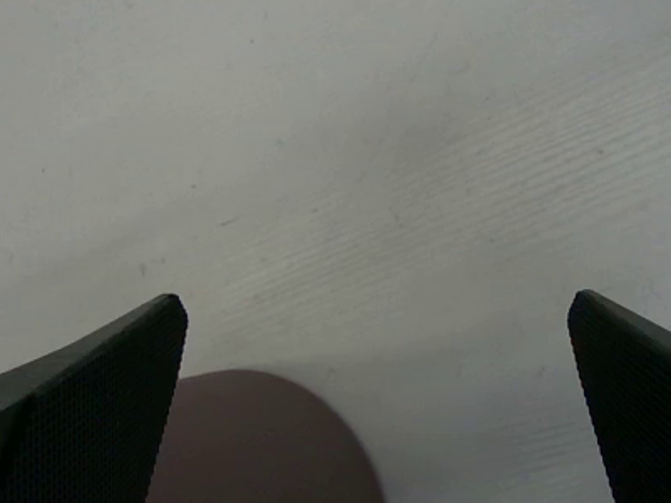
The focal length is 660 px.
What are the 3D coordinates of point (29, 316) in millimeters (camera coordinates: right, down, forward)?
(-188, 40, 420)

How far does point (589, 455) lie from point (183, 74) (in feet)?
0.951

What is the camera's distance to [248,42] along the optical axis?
35.8 centimetres

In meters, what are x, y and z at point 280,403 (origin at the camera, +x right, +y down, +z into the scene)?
(-0.028, 0.079, 0.351)

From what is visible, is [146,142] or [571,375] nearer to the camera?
[571,375]

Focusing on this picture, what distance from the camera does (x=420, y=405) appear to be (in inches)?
12.67

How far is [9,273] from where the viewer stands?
16.83 inches

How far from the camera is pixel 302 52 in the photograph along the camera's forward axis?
345 millimetres

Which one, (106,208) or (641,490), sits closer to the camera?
(641,490)

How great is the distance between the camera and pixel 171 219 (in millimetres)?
378

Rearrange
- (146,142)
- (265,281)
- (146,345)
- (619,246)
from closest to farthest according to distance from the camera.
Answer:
(146,345) → (619,246) → (265,281) → (146,142)

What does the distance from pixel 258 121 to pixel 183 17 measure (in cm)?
8.0

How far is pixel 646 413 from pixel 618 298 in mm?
197

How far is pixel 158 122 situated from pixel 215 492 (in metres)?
0.208

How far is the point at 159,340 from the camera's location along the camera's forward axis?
138 millimetres

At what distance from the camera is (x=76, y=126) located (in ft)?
1.331

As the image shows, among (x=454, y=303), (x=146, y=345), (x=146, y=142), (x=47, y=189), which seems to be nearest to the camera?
(x=146, y=345)

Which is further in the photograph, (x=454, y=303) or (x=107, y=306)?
(x=107, y=306)

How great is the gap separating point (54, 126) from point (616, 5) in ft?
1.077

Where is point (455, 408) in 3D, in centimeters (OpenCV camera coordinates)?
(5.8, 7.5, 31.5)

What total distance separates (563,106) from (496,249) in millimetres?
73

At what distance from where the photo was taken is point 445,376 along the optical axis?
1.039 ft

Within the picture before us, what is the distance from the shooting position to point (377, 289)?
0.330 meters
